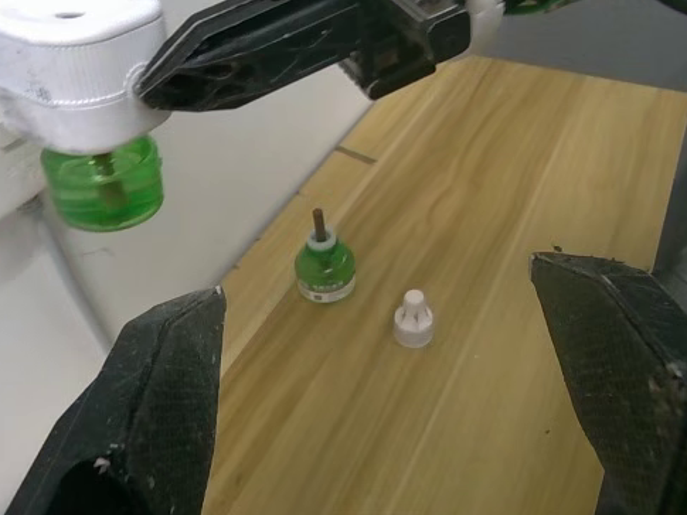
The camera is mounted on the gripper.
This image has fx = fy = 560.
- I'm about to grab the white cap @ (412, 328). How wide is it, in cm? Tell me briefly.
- The white cap @ (412, 328) is roughly 2.4 cm across.
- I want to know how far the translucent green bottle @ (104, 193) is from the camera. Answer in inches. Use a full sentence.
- The camera is separated from the translucent green bottle @ (104, 193) by 7.6 in.
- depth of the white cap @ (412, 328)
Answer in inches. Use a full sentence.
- The white cap @ (412, 328) appears at a camera distance of 14.5 in.
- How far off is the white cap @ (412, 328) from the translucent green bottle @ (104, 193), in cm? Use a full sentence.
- Taking depth into account, the translucent green bottle @ (104, 193) and the white cap @ (412, 328) are 23.2 cm apart.
